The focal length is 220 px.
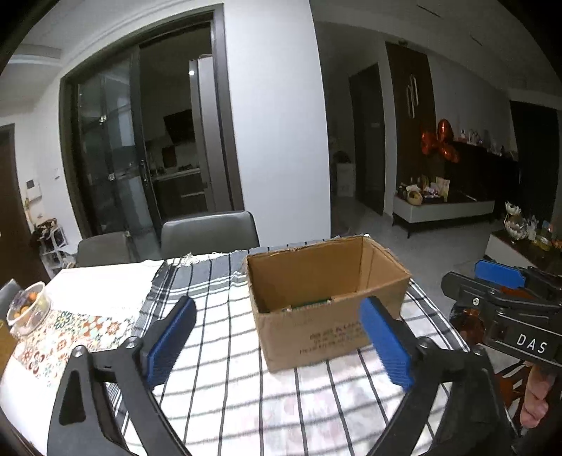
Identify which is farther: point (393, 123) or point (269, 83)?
point (393, 123)

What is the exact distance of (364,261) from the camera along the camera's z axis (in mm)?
410

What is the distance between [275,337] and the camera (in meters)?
0.26

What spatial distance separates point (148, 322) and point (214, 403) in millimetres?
277

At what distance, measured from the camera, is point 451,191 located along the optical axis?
207.6 centimetres

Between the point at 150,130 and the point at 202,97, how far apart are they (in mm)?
2436

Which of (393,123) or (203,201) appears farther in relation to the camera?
(203,201)

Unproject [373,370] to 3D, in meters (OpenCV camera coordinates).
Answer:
(0.159, 0.221, 0.287)

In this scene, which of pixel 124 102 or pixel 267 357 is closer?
pixel 267 357

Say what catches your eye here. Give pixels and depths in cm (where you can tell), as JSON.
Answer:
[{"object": "lidded bowl", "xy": [26, 309]}, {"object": "checked cloth", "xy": [218, 316], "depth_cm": 44.9}]

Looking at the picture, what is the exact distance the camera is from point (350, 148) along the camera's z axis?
335.4 centimetres

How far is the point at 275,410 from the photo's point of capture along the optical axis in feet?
0.82

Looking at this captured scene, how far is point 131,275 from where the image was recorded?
2.038ft

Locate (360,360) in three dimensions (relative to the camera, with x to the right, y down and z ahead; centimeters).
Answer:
(14.1, 21.0, 31.2)

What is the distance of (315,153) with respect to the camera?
4.361 feet

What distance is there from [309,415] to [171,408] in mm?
223

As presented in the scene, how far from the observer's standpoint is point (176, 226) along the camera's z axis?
745 mm

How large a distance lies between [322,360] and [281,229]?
126.2 cm
